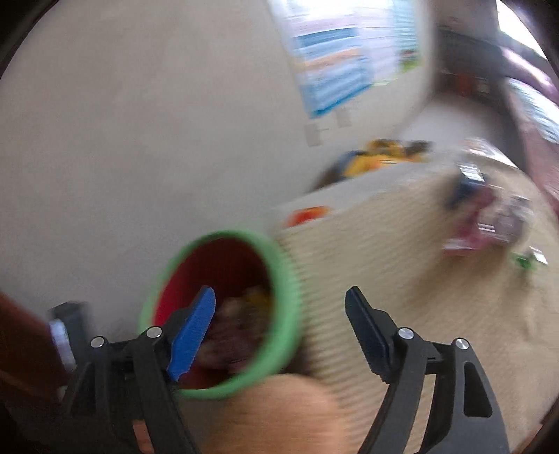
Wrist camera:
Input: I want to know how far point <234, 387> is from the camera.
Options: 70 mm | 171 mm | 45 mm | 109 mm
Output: 171 mm
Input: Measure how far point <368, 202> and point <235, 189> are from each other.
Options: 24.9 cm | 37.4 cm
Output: 37.4 cm
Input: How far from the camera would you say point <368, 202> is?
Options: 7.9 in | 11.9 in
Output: 11.9 in
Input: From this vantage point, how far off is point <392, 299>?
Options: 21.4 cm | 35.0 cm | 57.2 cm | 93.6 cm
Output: 21.4 cm
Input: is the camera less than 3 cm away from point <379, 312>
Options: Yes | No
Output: No
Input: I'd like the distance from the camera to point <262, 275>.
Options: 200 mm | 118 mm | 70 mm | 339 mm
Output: 339 mm
